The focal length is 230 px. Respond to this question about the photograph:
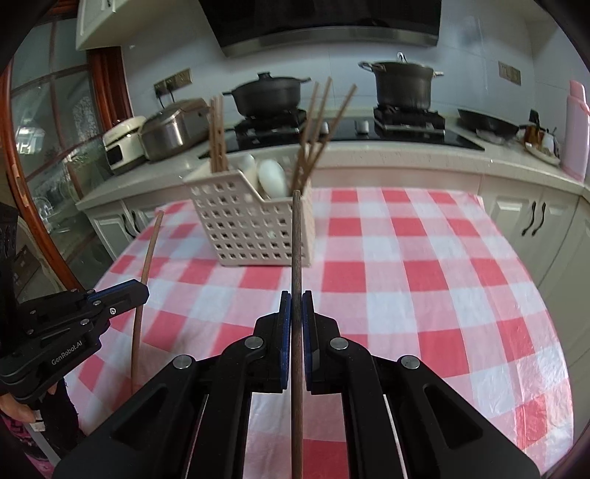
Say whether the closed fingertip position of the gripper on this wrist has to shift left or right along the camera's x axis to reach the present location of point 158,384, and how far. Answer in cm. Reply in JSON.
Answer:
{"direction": "left", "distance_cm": 4.5}

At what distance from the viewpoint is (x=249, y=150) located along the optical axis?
1.732 feet

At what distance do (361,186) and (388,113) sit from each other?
0.948 ft

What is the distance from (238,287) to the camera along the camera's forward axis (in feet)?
0.983

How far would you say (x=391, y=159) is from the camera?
42.5cm

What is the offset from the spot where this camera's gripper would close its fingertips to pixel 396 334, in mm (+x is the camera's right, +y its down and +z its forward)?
(105, 60, 82)

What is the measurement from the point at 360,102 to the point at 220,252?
0.913 meters

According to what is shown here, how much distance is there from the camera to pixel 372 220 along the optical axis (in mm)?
383

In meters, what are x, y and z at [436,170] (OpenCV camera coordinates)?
(0.316, -0.166, 0.423)

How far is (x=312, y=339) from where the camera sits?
3.20 inches

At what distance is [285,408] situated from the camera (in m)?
0.166

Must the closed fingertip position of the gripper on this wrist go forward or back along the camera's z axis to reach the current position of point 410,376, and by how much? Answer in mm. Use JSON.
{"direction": "back", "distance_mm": 71}

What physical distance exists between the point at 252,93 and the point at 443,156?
0.553 meters

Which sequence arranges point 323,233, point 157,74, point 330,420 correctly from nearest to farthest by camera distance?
point 330,420, point 323,233, point 157,74

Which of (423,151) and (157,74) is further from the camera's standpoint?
(157,74)

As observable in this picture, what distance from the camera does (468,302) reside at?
0.712 ft

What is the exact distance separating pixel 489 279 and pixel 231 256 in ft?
1.245

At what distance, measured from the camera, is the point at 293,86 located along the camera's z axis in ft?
1.926

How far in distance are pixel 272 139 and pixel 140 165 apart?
2.316ft

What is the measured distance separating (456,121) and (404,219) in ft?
2.769

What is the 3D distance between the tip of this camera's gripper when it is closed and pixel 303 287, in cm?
15.7

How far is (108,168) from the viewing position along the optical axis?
105.3cm

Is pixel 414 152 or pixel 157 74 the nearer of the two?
pixel 414 152

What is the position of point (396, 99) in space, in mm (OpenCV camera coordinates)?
(298, -431, 535)

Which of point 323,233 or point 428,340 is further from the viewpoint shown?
point 323,233

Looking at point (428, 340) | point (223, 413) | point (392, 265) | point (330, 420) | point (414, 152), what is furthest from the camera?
point (414, 152)

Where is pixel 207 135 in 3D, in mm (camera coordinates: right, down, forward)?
(-387, -468, 852)
